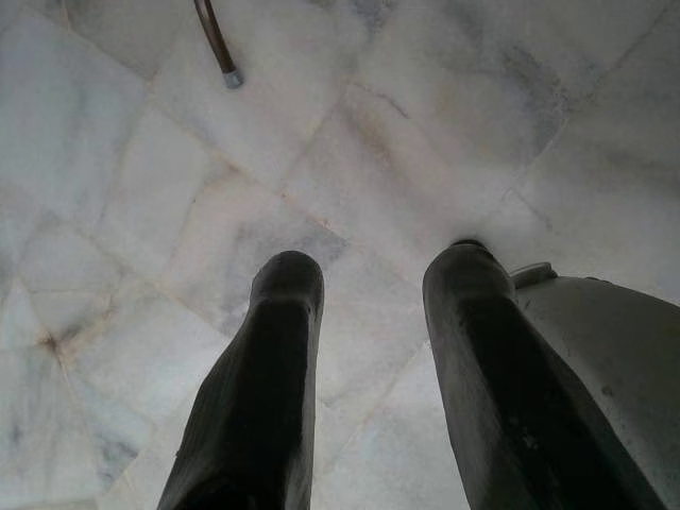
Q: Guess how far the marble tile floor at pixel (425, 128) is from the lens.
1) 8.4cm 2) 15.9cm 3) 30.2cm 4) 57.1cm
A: 4
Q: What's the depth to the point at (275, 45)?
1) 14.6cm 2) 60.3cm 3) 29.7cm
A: 2
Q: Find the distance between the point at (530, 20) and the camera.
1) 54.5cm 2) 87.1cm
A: 1
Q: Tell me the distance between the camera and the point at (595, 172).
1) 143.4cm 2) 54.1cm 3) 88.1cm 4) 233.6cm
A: 2
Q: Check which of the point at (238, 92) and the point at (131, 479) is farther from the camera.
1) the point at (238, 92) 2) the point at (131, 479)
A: 2
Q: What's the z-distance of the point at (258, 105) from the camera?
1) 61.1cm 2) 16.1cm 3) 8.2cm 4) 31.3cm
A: 1
